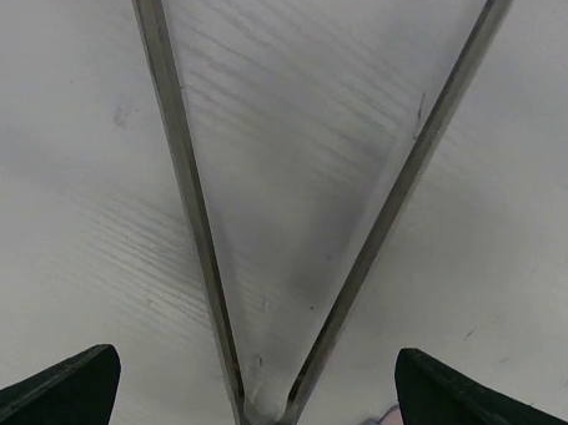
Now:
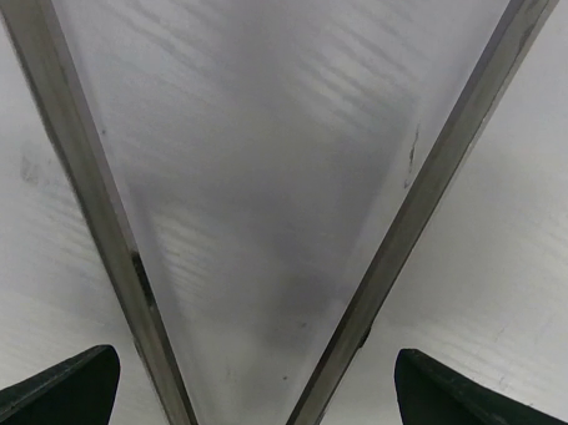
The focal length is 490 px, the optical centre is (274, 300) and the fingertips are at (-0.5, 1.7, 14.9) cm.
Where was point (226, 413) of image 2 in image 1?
[259, 341]
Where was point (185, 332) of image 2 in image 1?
[231, 267]
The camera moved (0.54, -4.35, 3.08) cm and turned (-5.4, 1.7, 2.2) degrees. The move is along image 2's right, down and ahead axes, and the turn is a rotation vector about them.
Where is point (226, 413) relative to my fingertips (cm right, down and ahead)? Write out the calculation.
Same point in image 1: (259, 341)
Lens distortion: small
With the camera's turn undone = (259, 341) rotated by (5.4, -1.7, -2.2) degrees = (245, 296)
Shift in y = 296 − 413 = -117 px
Pixels from centre = 296 − 300 = -4 px
Depth = (focal length × move down − pixels from centre × move ahead) / shift = (490 × (-4.35) − (-4) × 3.08) / (-117) = (-2131.5 − (-12.32)) / (-117) = -2119.18 / (-117) = 18.1 cm
Right of the camera = (x − centre x) × depth / focal length = (226 − 274) × 18.1 / 490 = -1.8 cm
Down from the camera = (y − centre y) × depth / focal length = (413 − 300) × 18.1 / 490 = 4.2 cm
From the fingertips = (right, down, depth) − fingertips = (-1.8, 4.2, 18.1) − (-0.5, 1.7, 14.9) = (-1.3, 2.5, 3.2) cm
Between the fingers? no
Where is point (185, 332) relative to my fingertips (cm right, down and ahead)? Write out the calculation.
Same point in image 1: (231, 267)
Lens distortion: small
With the camera's turn undone = (231, 267) rotated by (5.4, -1.7, -2.2) degrees = (214, 222)
Shift in y = 222 − 332 = -110 px
Pixels from centre = 222 − 300 = -78 px
Depth = (focal length × move down − pixels from centre × move ahead) / shift = (490 × (-4.35) − (-78) × 3.08) / (-110) = (-2131.5 − (-240.24)) / (-110) = -1891.26 / (-110) = 17.2 cm
Right of the camera = (x − centre x) × depth / focal length = (185 − 274) × 17.2 / 490 = -3.1 cm
Down from the camera = (y − centre y) × depth / focal length = (332 − 300) × 17.2 / 490 = 1.1 cm
From the fingertips = (right, down, depth) − fingertips = (-3.1, 1.1, 17.2) − (-0.5, 1.7, 14.9) = (-2.6, -0.6, 2.3) cm
Between the fingers? no
